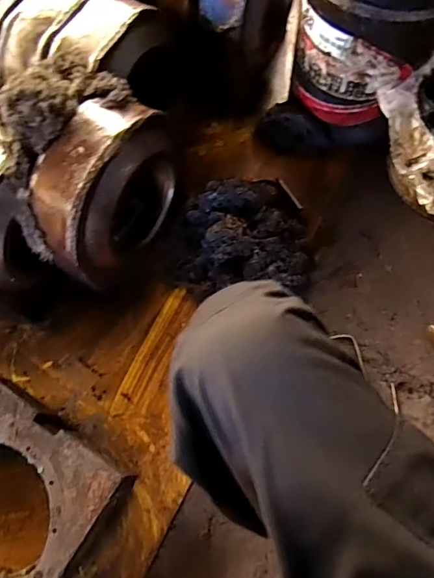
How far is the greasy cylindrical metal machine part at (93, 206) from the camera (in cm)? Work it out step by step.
Edge pixels: (97, 99), (97, 290)
Physical span ≈ 31.5 cm
Span in the image = 290 - 99 = 191 px
Focal length ≈ 440 px
Distance from the camera = focal length × physical span / span in the image = 440 × 31.5 / 191 = 72.6 cm
